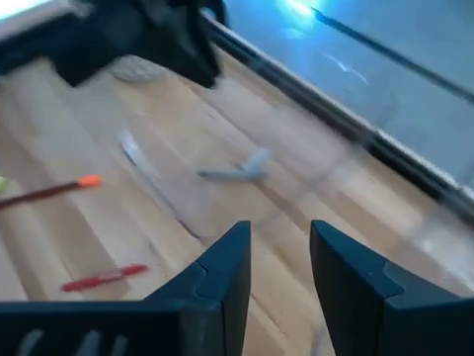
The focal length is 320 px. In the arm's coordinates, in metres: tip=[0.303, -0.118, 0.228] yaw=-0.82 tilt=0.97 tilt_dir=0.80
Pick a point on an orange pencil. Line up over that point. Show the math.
Orange pencil: pixel (88, 181)
Spot straight below the gripper: (281, 342)
Gap right in the picture ≈ -0.241 m
Gap up in the picture ≈ 0.183 m
Picture right, in the arm's axes = (cos(yaw), sin(yaw)) = (cos(-0.82), sin(-0.82)) = (0.682, -0.731)
Picture up, in the arm's axes = (-sin(yaw), cos(yaw)) = (0.731, 0.682)
Move = gap right × picture right + gap up × picture up = -0.241 × (0.682, -0.731) + 0.183 × (0.731, 0.682) = (-0.031, 0.301) m
New position = tip + move = (0.303, -0.118) + (-0.031, 0.301) = (0.272, 0.183) m
Length of the move = √((-0.031)² + 0.301²) = 0.303 m
Lined up before moving (within 0.02 m)? 0.303 ≥ 0.02, so no
